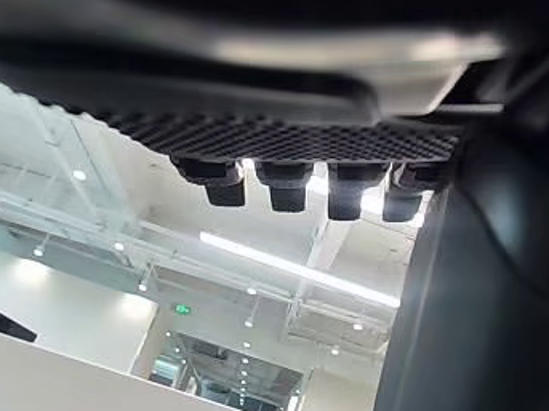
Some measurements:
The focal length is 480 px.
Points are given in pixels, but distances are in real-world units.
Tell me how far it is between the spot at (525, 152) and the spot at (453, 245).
About 12mm

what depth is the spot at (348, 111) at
About 58mm

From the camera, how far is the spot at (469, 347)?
About 47mm

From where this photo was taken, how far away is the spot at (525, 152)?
About 46mm

